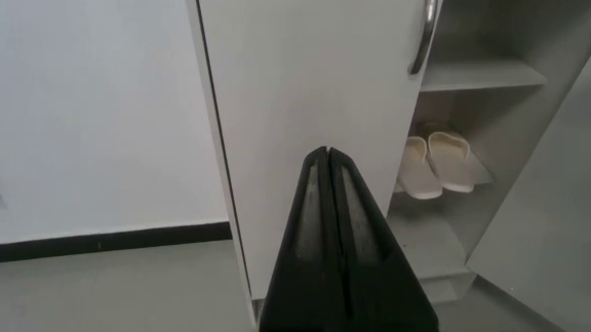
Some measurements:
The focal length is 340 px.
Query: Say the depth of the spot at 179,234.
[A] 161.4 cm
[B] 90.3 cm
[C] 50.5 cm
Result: B
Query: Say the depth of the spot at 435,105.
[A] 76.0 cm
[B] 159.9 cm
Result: A
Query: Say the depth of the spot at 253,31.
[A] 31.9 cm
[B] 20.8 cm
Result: A
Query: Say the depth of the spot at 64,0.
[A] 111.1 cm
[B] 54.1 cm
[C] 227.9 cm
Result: B
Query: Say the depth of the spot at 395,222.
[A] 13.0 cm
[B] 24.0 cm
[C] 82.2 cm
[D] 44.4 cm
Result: C
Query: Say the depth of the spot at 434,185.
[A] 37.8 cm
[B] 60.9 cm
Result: B
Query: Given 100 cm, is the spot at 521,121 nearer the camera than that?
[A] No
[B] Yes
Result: B
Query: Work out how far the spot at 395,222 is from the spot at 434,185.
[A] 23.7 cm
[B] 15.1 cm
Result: A
